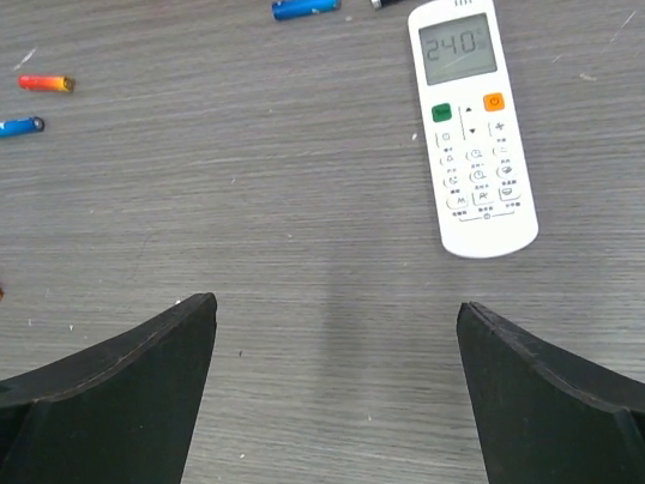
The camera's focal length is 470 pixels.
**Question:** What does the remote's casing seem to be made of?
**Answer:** White plastic

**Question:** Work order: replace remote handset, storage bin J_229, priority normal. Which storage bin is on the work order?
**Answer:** J_229

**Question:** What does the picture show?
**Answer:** Two dark gripper jaws are over a grey wood-grain surface with a white remote control and several small coloured cylinders that look like batteries.

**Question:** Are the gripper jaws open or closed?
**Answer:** The gripper jaws are open, with a wide gap between them.

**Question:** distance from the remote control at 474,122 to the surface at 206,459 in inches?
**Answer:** 9.2 inches

